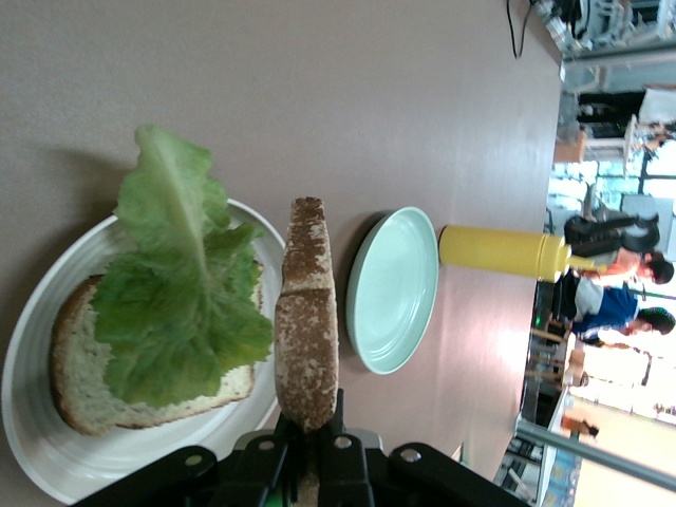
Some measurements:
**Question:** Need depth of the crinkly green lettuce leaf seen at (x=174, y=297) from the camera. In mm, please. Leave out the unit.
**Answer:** 193

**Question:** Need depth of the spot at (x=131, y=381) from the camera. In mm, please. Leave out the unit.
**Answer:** 191

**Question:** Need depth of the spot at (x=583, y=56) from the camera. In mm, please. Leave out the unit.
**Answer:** 1211

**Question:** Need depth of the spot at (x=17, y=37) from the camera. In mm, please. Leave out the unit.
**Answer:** 193

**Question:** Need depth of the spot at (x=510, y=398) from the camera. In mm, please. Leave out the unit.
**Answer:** 1263

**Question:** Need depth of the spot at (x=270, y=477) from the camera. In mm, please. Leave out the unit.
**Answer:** 100

